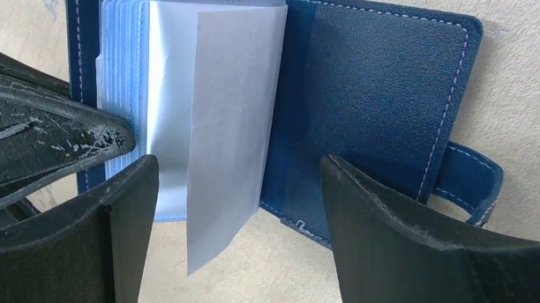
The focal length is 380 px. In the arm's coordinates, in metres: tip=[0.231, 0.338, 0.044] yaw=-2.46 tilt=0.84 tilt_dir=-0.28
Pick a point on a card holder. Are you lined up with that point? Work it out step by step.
Card holder: at (377, 62)
Going straight down, the gripper lands at: (238, 161)
Error right in the picture ≈ 0.044 m
Error up in the picture ≈ 0.039 m
Picture right, in the arm's axes = (cos(yaw), sin(yaw)) = (cos(-2.46), sin(-2.46)) = (-0.777, -0.630)
Picture up, in the arm's axes = (-sin(yaw), cos(yaw)) = (0.630, -0.777)
Move = error right * picture right + error up * picture up = 0.044 * (-0.777, -0.630) + 0.039 * (0.630, -0.777) = (-0.010, -0.058) m
New position = tip + move = (0.231, 0.338) + (-0.010, -0.058) = (0.221, 0.280) m
Distance to move = sqrt((-0.010)^2 + (-0.058)^2) = 0.059 m
Lined up (within 0.02 m)? 0.059 >= 0.02, so no
